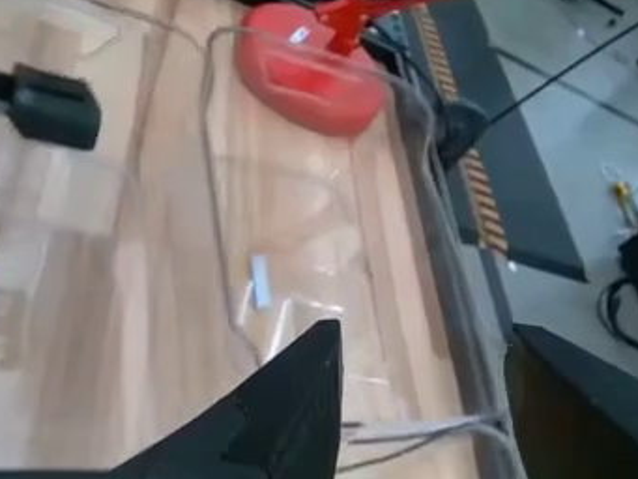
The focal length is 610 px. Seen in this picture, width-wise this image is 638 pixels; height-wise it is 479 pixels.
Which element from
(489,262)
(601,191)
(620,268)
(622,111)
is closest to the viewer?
(489,262)

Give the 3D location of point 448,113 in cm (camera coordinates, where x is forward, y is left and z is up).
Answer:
(58.0, -12.6, 12.2)

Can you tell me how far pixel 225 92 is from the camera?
507mm

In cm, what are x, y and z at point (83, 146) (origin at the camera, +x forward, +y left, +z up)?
(26.7, 9.9, 3.9)

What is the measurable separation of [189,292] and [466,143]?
358 mm

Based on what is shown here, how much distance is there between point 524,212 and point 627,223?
71.9 centimetres

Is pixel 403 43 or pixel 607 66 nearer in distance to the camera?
pixel 403 43

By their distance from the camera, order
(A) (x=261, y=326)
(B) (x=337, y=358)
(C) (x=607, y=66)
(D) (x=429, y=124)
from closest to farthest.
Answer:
(B) (x=337, y=358) → (A) (x=261, y=326) → (D) (x=429, y=124) → (C) (x=607, y=66)

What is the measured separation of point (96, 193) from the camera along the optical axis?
392 millimetres

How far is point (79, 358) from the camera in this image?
0.33 meters

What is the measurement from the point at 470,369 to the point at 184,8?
0.39 metres

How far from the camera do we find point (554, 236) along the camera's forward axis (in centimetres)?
225.0

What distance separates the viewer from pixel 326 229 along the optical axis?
0.47 meters

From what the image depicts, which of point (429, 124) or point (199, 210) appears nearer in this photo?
point (199, 210)

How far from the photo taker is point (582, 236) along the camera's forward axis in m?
2.35

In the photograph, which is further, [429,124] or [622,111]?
[622,111]

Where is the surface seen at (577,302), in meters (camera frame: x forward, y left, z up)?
(2.060, -0.909, -0.221)

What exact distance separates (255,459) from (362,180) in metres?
0.48

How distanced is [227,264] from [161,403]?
4.14 inches

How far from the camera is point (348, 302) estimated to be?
44.0 cm

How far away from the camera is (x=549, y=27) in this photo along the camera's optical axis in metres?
3.60

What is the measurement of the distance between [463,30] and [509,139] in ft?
2.37

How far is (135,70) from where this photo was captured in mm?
472
